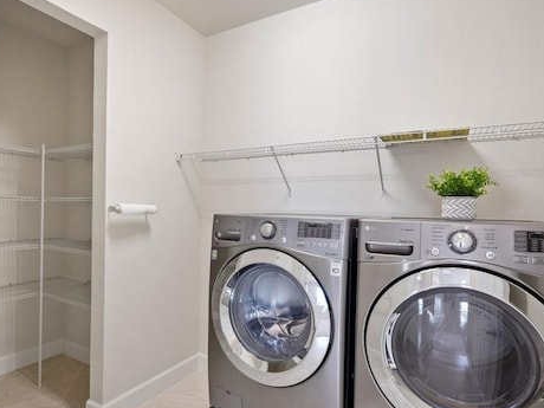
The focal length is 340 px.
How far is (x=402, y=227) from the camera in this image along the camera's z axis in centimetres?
112

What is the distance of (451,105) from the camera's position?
1.74 metres

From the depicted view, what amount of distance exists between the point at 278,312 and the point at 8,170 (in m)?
2.14

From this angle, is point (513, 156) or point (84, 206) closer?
point (513, 156)

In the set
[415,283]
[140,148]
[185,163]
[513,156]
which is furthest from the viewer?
[185,163]

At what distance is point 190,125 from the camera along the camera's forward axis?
2329 millimetres

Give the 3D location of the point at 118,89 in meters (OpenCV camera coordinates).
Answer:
(-0.83, -0.62, 1.78)

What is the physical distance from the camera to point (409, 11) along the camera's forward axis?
1.85 m

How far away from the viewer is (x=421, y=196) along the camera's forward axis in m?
1.77

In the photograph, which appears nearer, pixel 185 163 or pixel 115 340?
pixel 115 340

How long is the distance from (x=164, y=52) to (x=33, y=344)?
229 centimetres

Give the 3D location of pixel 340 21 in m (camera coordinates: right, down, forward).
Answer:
(0.39, -1.06, 2.02)

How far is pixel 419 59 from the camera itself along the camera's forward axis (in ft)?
5.95

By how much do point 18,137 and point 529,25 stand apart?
301 cm

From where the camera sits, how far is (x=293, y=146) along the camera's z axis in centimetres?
203

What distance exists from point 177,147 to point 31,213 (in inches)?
48.2

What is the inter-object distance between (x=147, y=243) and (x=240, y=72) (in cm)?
130

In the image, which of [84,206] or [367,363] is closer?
[367,363]

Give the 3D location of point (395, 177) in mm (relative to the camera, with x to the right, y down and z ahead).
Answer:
(648, -135, 1834)

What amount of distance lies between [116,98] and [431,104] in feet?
5.38

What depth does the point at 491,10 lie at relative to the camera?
167 centimetres

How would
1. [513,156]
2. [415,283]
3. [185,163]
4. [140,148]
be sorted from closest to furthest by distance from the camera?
[415,283] → [513,156] → [140,148] → [185,163]

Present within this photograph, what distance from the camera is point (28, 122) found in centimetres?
232
